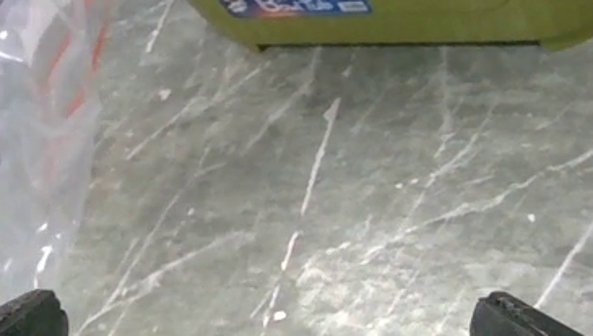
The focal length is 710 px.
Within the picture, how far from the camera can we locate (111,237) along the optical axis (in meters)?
0.589

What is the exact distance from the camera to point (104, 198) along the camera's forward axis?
615mm

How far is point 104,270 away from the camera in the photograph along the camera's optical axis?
22.61 inches

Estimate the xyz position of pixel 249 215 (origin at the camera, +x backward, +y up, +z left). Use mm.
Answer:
(-534, -36, 36)

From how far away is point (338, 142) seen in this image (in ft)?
1.741

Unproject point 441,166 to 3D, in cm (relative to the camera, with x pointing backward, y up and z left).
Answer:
(-48.1, 0.1, -9.8)

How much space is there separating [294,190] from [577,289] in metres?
0.212

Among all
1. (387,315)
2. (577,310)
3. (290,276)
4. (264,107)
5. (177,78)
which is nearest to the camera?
(577,310)

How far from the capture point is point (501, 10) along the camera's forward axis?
454 millimetres

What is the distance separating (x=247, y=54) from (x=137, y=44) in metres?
0.140

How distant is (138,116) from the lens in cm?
64.7

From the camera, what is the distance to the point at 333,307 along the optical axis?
0.464m

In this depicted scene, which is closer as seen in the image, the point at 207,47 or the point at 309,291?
the point at 309,291

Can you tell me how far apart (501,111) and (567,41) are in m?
0.062

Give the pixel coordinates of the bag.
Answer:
(21, 111)

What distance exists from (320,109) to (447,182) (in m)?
0.127

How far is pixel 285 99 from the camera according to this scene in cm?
57.5

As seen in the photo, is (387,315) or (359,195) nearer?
(387,315)
